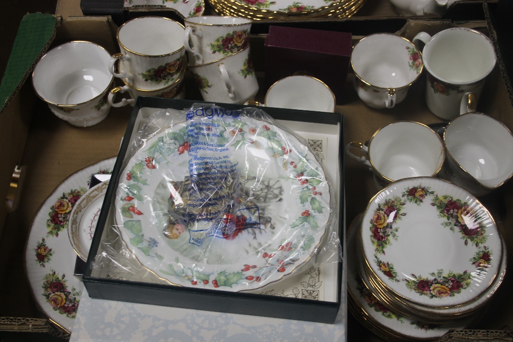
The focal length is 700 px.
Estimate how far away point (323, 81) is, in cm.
78.6
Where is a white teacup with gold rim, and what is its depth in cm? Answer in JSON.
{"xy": [75, 82], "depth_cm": 80.8}
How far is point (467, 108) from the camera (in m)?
0.743
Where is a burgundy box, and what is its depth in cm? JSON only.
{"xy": [308, 55], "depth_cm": 75.7}
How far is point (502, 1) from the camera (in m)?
0.774
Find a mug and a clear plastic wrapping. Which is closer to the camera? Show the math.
Mug: pixel (400, 153), depth ≈ 76.8 cm
Clear plastic wrapping: pixel (220, 202), depth ≈ 65.4 cm
Compare the depths: 65.4 < 76.8
Closer: clear plastic wrapping
